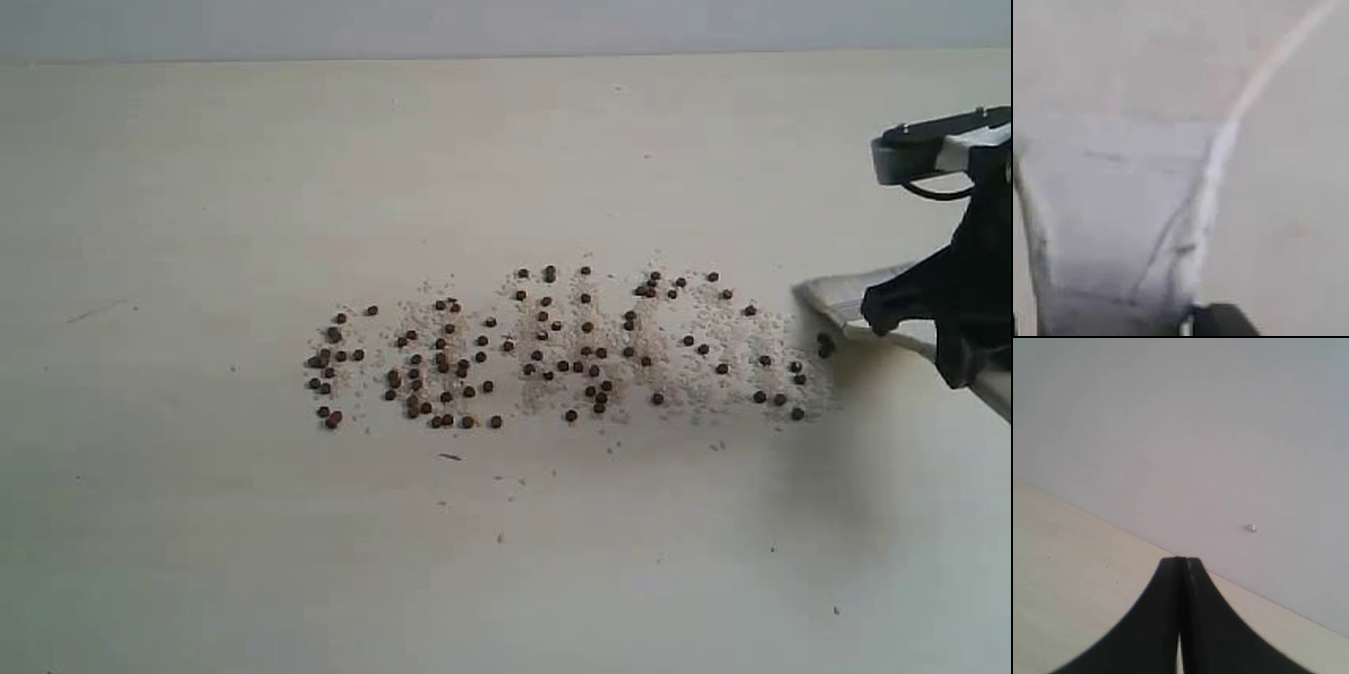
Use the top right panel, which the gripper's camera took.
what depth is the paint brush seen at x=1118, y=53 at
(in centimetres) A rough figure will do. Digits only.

11

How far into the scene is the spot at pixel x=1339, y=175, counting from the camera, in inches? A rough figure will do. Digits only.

7

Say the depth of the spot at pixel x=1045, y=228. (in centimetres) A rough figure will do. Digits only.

11

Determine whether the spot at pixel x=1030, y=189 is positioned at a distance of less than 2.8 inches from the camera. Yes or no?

no

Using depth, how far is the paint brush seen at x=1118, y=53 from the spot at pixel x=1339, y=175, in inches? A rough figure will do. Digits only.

4

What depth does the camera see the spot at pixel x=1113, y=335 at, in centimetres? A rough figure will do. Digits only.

11

